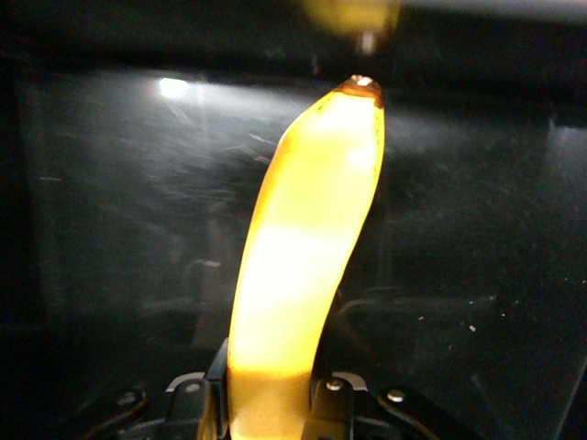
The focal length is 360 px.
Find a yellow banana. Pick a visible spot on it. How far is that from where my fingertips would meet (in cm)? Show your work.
Where the fingertips would meet: pixel (274, 358), depth ≈ 16.4 cm
Yellow banana: pixel (318, 185), depth ≈ 10.5 cm
Forward = object depth - fingertip depth = 10.5 - 16.4 = -5.9 cm
Right of the fingertips ≈ 1.7 cm
Down from the fingertips ≈ -7.4 cm
Total distance = √(forward² + right² + down²) = √((-5.9)² + 1.7² + (-7.4)²) = 9.6 cm
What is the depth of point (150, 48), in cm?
14.6
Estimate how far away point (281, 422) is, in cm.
12.2
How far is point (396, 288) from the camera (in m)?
0.185
